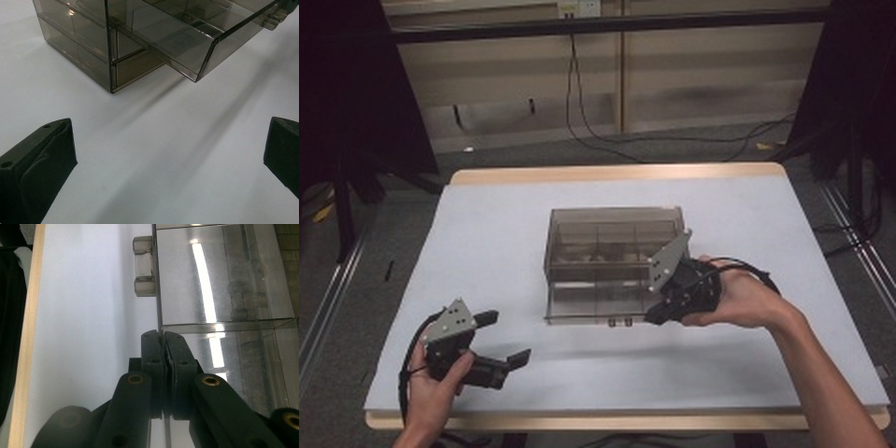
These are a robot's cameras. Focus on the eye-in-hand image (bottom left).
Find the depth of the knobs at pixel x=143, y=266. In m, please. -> 0.15 m
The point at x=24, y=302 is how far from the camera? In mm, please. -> 298 mm
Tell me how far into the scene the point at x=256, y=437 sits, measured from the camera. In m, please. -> 0.05 m
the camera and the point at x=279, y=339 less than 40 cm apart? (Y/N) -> Y
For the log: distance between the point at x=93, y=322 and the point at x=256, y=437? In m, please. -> 0.16 m
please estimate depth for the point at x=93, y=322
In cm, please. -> 19 cm
